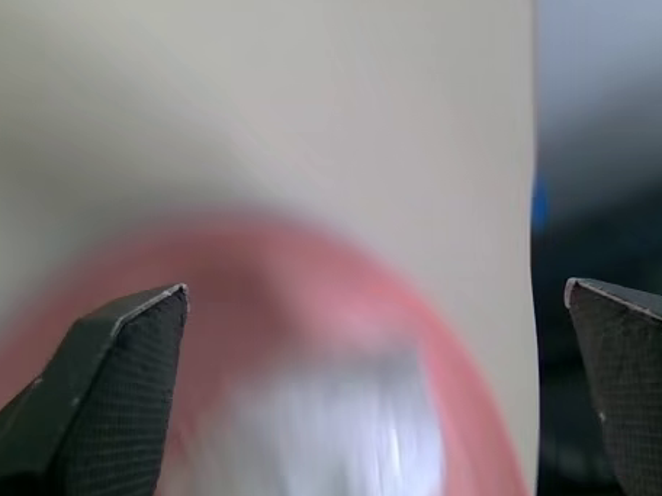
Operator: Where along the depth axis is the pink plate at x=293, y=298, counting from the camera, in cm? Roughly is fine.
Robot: 18 cm
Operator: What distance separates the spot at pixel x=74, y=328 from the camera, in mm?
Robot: 72 mm
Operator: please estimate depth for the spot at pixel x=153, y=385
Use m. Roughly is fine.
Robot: 0.08 m
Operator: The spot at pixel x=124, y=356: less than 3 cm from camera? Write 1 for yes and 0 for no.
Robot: 0
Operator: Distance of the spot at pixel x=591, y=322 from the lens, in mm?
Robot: 93 mm
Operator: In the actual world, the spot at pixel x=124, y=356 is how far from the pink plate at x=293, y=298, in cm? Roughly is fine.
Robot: 11 cm
